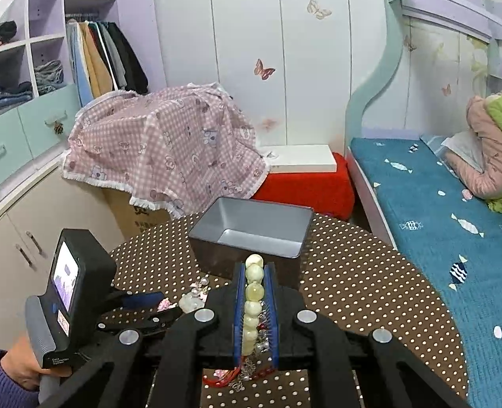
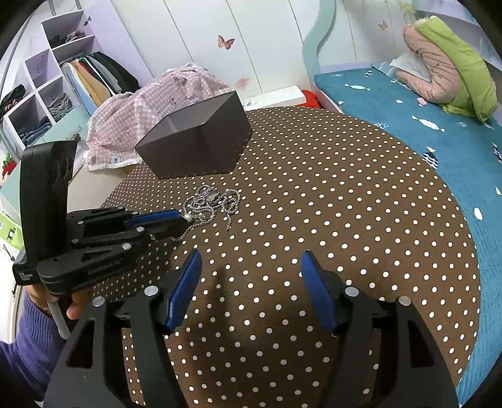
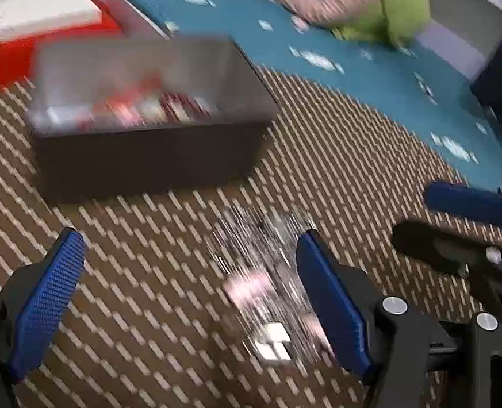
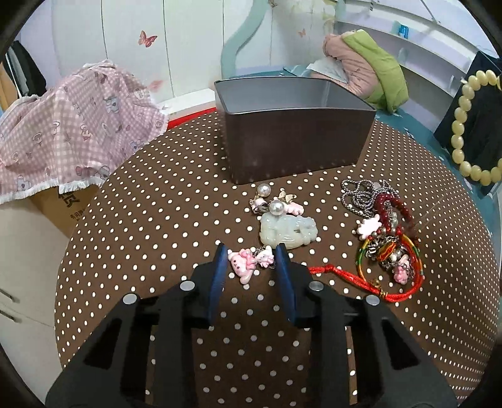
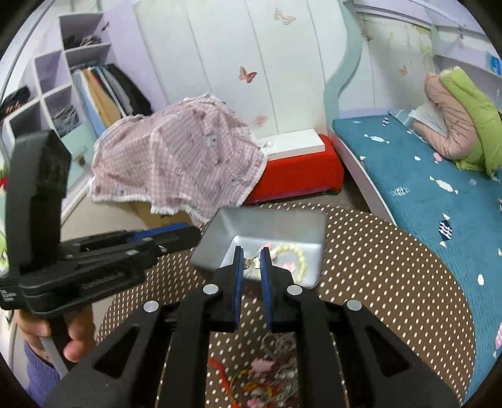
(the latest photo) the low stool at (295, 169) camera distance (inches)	46.1
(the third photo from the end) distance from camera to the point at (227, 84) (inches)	10.2
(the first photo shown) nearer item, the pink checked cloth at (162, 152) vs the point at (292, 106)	pink checked cloth at (162, 152)
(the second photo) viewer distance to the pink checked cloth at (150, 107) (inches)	27.3
